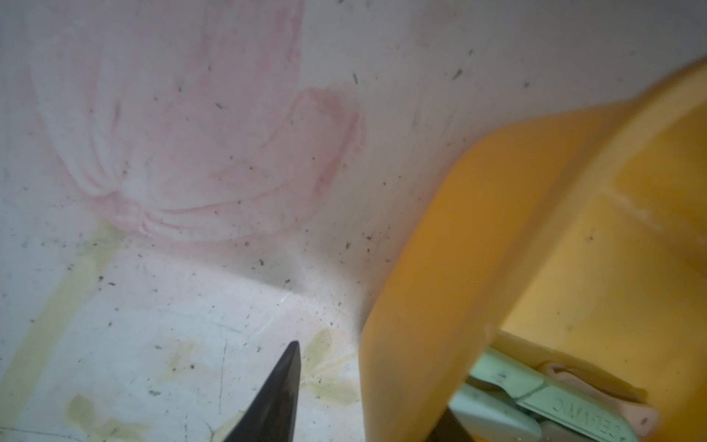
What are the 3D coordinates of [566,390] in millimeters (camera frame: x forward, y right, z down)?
(138, 121, 91)

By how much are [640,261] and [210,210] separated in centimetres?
21.0

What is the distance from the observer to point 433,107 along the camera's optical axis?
0.099 metres

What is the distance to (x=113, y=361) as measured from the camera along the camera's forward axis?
111 millimetres

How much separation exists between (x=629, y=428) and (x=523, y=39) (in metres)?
0.220

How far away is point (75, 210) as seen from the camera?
0.093 metres

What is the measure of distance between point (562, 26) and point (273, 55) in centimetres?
11.2

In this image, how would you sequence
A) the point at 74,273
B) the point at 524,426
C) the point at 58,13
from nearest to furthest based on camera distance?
1. the point at 58,13
2. the point at 74,273
3. the point at 524,426

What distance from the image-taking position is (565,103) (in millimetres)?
105

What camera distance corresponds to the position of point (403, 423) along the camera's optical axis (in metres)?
0.064

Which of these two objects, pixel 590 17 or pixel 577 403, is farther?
pixel 577 403

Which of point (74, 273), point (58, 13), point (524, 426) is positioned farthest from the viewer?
point (524, 426)

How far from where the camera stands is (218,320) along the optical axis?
112mm

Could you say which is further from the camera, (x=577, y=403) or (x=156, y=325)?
(x=577, y=403)

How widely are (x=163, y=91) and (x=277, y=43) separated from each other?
0.141 ft

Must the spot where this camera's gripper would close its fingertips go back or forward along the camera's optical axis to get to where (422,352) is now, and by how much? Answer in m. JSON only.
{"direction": "back", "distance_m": 0.025}

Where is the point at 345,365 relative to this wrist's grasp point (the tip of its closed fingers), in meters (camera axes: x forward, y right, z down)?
(0.032, -0.002, 0.021)

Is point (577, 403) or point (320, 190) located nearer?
point (320, 190)

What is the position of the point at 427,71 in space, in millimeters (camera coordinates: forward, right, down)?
(95, 30, -52)

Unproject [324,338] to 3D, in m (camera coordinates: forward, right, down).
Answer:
(0.122, -0.012, 0.056)

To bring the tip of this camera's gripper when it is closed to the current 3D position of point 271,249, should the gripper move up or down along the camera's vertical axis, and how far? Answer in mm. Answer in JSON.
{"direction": "up", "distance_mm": 37}

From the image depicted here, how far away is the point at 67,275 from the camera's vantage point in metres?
0.099

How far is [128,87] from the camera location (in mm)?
85

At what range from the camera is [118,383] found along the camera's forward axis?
0.114 metres

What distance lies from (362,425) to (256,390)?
6.3cm

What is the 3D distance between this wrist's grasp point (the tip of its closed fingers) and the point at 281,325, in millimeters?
39
